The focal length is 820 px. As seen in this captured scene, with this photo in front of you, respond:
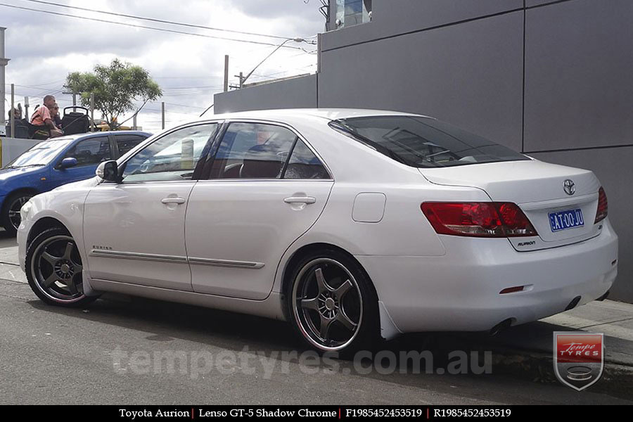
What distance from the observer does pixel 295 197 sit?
4.98 meters

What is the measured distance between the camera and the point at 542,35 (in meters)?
7.74

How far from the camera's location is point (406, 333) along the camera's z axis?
4.67 meters

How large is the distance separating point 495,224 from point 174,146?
2.64m

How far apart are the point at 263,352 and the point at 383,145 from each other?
1.50m

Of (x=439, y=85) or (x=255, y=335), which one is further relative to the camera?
(x=439, y=85)

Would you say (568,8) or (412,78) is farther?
(412,78)

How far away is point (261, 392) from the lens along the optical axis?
4.25m

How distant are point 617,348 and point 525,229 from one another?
1147 millimetres

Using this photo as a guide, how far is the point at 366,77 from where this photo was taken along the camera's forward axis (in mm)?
9766

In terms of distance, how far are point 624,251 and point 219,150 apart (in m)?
3.76

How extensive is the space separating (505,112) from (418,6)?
1.71 m

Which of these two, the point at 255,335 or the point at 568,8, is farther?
the point at 568,8

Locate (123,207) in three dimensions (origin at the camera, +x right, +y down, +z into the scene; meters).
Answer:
(-1.41, -0.03, 5.97)

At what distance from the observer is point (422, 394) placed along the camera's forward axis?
428 centimetres

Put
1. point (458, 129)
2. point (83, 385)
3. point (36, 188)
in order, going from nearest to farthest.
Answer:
point (83, 385)
point (458, 129)
point (36, 188)

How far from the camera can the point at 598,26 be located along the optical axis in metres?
7.27

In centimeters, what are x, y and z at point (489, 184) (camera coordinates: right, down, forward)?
(92, -14, 436)

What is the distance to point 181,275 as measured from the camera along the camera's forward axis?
18.5 ft

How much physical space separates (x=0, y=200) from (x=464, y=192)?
9.45 m

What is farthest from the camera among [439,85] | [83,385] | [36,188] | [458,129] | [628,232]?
[36,188]

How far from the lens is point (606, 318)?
6074 millimetres

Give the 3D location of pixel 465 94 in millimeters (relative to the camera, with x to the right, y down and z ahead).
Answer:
(1559, -1214, 8531)
